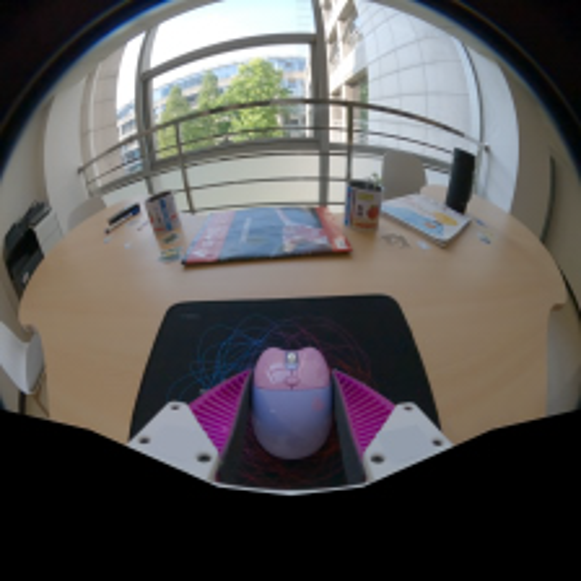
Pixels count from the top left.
Report the point-to-point distance between pixel (x=424, y=219) and pixel (x=460, y=291). I need it in cm. -> 23.9 cm
How far from the camera would you say pixel (x=237, y=188) is in cm? -> 167.1 cm
Roughly how far is pixel (x=281, y=284) from pixel (x=237, y=188) in the actual scene in cm? -> 164.6 cm
Estimate the distance between the camera and pixel (x=190, y=395). I need it in cm. -> 18.5 cm
what is distance of pixel (x=424, y=219) to the camera
I need it in cm. -> 44.5 cm
does the camera sit more than 10 cm from pixel (x=263, y=330)
True or false? -> true
How far off is pixel (x=460, y=291) from whoever took this picture in cm? -> 28.0 cm
More than 66 cm between the camera and pixel (x=281, y=284)? True or false? -> false
